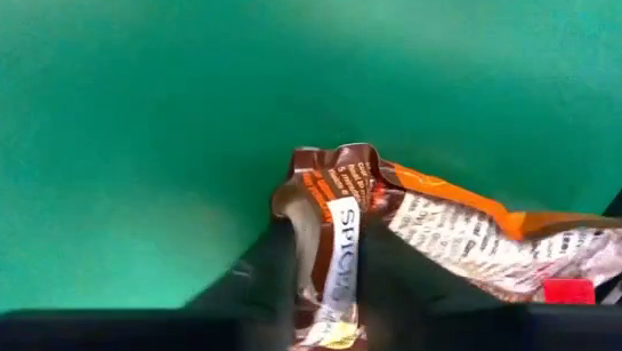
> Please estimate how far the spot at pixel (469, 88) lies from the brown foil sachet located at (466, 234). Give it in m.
0.041 metres
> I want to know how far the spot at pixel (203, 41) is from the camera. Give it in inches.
3.1 inches
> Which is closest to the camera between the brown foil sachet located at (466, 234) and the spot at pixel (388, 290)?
The spot at pixel (388, 290)
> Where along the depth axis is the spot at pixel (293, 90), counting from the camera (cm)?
8.8 centimetres
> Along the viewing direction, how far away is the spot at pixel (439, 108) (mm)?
101 millimetres
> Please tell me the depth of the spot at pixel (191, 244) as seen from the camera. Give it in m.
0.099 metres
